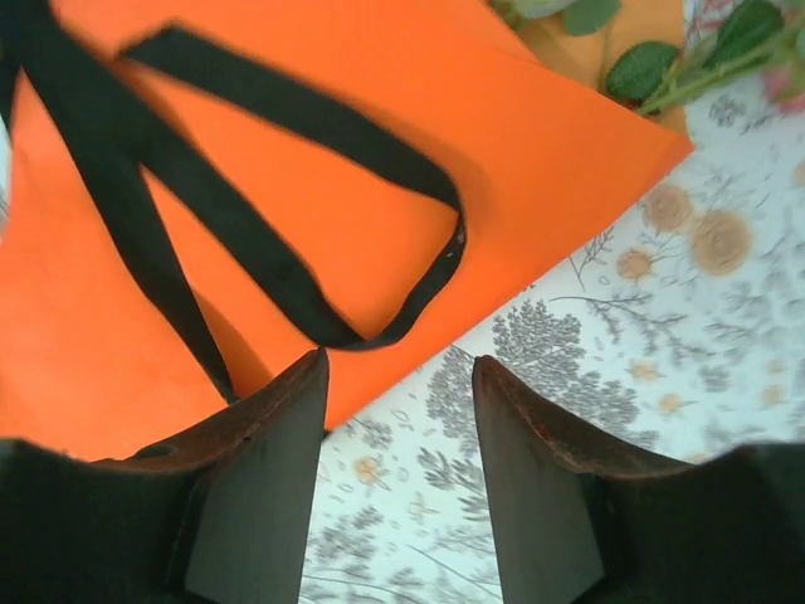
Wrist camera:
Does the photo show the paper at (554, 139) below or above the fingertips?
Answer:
above
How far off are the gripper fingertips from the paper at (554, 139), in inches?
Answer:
roughly 6.2 inches
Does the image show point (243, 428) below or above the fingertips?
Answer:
below
